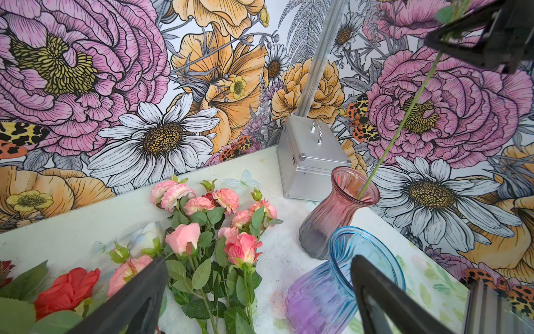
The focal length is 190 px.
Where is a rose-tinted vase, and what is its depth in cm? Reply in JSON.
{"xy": [331, 216], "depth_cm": 41.5}
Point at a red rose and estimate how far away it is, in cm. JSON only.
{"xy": [71, 289], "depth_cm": 29.8}
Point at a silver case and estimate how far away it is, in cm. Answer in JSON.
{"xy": [308, 160], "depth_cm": 52.3}
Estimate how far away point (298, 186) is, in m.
0.581
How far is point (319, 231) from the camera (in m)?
0.445
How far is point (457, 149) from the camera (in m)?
0.500
